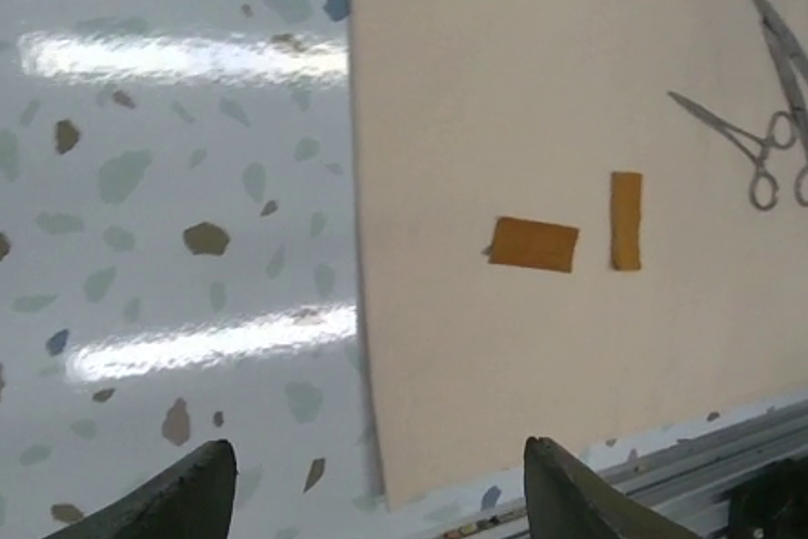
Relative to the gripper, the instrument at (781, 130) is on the right.
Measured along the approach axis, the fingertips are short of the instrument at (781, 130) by 32.7 centimetres.
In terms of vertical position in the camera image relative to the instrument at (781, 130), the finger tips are further down.
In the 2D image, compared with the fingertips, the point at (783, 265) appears higher.
